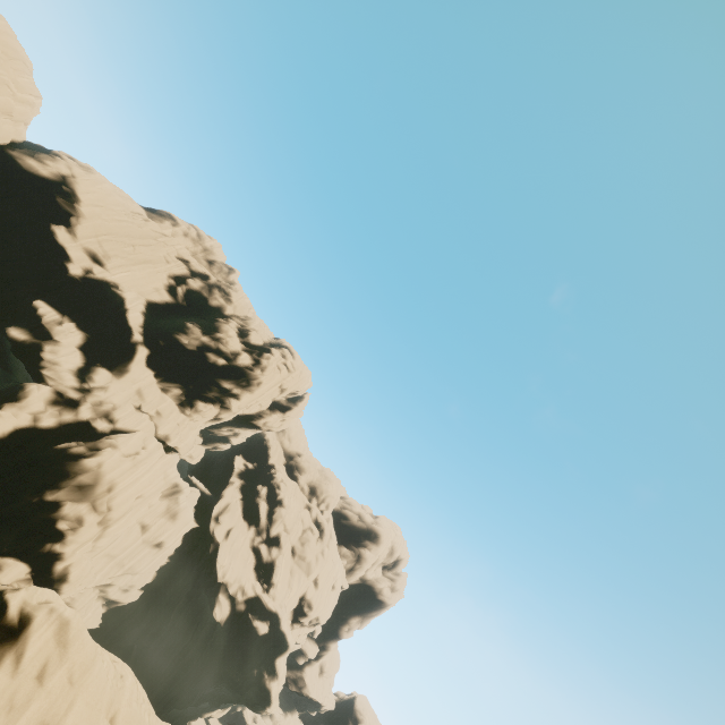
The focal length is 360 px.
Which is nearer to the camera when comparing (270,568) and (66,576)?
(66,576)

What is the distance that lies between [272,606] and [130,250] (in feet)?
147

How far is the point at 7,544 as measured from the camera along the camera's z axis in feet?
90.9

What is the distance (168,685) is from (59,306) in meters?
39.1

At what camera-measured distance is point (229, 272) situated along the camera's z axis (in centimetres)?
5641

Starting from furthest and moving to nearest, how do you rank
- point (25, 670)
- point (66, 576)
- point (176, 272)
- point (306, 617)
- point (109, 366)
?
point (306, 617)
point (176, 272)
point (109, 366)
point (66, 576)
point (25, 670)

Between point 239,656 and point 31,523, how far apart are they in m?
25.2

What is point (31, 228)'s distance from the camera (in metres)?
35.1

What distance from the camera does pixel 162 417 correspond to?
36.6 m

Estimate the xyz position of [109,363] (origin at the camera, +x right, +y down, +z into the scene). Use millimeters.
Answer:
(-24576, 55, 35188)

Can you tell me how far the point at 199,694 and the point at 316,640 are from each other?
47.9 metres

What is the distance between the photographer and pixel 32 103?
36312mm

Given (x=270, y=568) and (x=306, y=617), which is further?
(x=306, y=617)

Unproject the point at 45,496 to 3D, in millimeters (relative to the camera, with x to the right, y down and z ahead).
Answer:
(-25070, 10629, 28703)

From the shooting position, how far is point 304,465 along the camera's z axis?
228ft

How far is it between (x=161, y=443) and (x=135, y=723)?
88.7 ft

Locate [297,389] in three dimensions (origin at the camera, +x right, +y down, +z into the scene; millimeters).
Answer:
(-9007, 3681, 50125)

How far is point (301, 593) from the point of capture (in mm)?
51344

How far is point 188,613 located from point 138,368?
27.5 metres

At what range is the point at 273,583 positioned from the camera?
150 ft

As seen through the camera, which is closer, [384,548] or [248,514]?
[248,514]

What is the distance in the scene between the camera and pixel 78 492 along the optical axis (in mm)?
29703

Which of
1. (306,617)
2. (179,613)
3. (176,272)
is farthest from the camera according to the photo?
(306,617)
